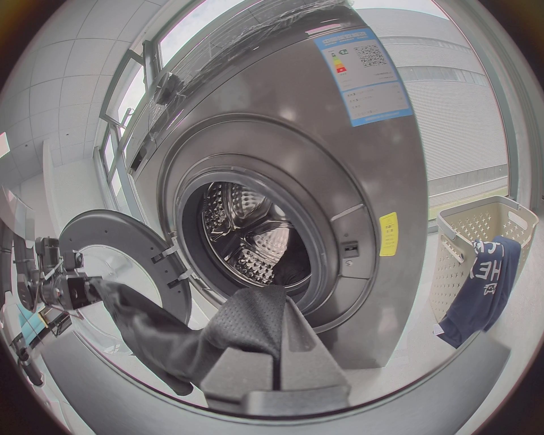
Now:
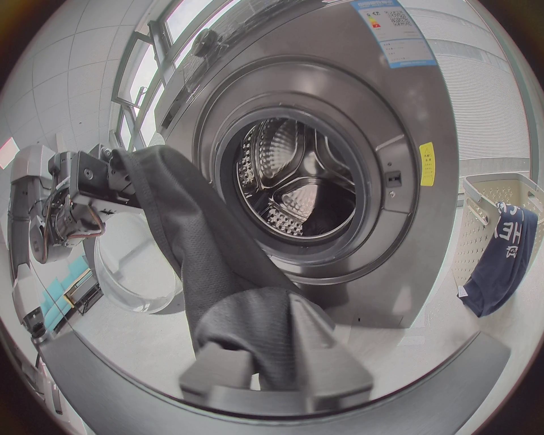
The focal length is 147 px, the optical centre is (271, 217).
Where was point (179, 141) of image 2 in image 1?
[145, 188]
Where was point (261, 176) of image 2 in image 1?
[233, 216]
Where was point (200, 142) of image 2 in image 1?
[164, 190]
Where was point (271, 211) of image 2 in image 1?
[243, 252]
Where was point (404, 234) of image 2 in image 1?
[365, 297]
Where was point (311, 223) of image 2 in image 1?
[281, 268]
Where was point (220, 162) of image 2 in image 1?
[182, 215]
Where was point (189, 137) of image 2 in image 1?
[153, 186]
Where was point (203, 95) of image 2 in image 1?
[165, 146]
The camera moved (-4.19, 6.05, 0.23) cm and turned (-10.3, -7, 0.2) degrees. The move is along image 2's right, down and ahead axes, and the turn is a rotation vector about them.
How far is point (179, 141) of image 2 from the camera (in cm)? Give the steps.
Match in image 1: (145, 188)
Lens distortion: too large to triangulate
Estimated depth ≈ 31.2 cm
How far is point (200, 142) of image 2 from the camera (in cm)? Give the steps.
Match in image 1: (164, 190)
Lens distortion: too large to triangulate
Estimated depth ≈ 28.5 cm
